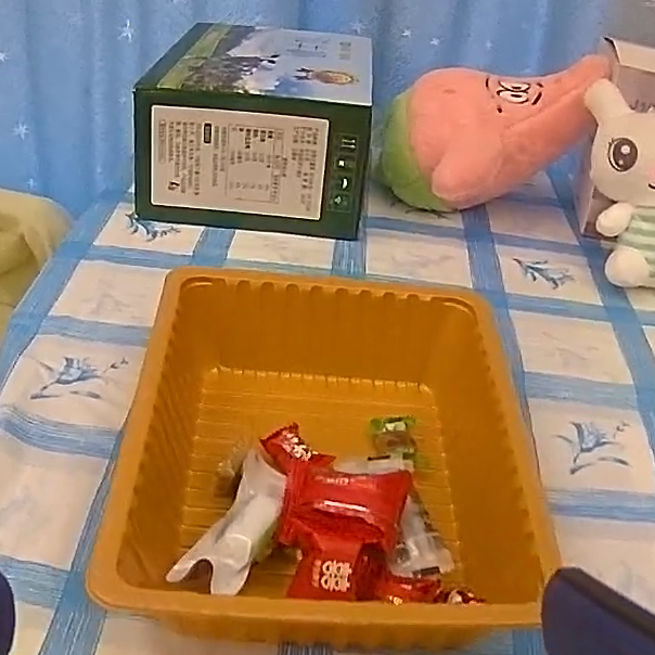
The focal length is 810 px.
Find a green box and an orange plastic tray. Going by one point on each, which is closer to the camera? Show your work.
Green box: at (249, 120), depth ≈ 65.4 cm
Orange plastic tray: at (249, 351), depth ≈ 55.0 cm
Comparison: 55.0 < 65.4
Closer: orange plastic tray
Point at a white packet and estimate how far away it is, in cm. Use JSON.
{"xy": [238, 537], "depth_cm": 40.8}
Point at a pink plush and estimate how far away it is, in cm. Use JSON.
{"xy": [466, 136], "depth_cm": 70.1}
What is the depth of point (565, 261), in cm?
70.8
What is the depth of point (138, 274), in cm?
64.4
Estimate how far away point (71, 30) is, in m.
1.097
